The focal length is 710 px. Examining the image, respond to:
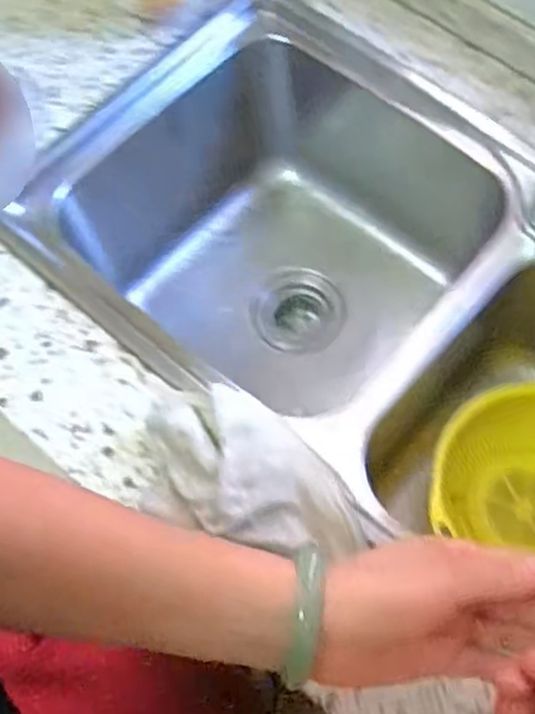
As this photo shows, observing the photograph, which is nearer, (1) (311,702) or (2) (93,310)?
(1) (311,702)

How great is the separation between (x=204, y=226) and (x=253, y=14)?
0.776 ft

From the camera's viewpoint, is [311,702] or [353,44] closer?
[311,702]

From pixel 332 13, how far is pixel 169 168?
0.810 feet

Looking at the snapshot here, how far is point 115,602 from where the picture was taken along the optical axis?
31.5 cm

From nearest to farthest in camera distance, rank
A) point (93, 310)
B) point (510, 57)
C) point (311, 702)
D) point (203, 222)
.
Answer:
point (311, 702) → point (93, 310) → point (510, 57) → point (203, 222)

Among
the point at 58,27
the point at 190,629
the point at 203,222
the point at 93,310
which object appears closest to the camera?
the point at 190,629

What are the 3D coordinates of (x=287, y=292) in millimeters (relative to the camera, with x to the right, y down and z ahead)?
(29, -78, 891)

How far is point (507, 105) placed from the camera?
2.339 feet

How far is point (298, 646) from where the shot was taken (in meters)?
0.31

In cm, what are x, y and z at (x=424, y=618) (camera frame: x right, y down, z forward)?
(7.3, 12.0, 31.1)

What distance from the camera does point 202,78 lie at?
0.77m

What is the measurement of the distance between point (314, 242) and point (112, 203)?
0.25 m

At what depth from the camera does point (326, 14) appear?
80.1cm

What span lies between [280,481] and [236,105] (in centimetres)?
47.2

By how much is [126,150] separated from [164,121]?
5.0cm

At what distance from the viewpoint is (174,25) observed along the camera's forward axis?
772 millimetres

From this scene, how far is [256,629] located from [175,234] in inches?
24.44

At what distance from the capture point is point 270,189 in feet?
3.05

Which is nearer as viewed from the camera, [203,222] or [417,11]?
[417,11]

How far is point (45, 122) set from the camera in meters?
0.74

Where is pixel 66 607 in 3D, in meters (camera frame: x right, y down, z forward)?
(-0.088, 0.112, 0.319)

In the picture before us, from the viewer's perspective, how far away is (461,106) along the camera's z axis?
73.1cm
